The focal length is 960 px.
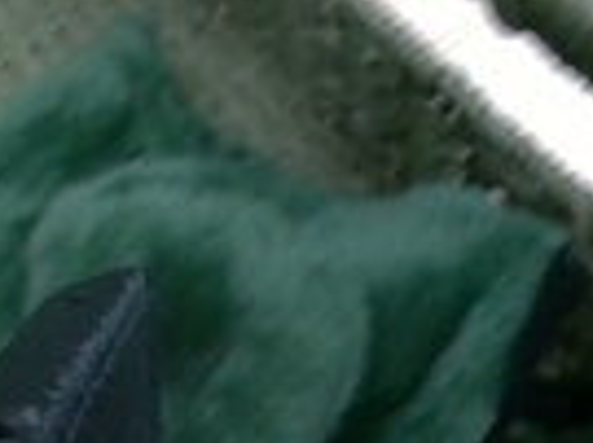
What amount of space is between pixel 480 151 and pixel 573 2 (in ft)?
0.178

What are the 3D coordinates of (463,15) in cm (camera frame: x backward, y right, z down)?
(-29.2, 5.1, -6.3)

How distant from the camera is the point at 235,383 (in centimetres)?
14.4

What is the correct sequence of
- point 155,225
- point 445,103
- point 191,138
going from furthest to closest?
point 191,138, point 445,103, point 155,225

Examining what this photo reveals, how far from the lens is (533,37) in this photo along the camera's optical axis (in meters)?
0.157

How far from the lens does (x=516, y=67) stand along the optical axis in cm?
28.2

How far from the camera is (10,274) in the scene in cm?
23.1

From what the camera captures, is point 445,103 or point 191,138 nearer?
point 445,103

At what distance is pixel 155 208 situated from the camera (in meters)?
0.171

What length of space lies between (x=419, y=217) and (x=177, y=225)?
0.044 metres

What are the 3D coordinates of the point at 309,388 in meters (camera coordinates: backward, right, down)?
(-0.145, 0.002, 0.026)

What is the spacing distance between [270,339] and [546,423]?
84 mm

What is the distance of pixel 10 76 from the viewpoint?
28.9 cm

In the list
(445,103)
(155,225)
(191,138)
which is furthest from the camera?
(191,138)

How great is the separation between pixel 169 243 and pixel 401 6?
158 millimetres

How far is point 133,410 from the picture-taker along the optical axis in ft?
0.298

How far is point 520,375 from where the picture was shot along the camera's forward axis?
6.75 inches

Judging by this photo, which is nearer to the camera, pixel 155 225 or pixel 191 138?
pixel 155 225

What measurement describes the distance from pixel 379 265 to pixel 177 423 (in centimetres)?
4.5

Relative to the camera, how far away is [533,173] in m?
0.185

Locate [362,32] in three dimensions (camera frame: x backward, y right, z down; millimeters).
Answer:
(-216, 15, -42)
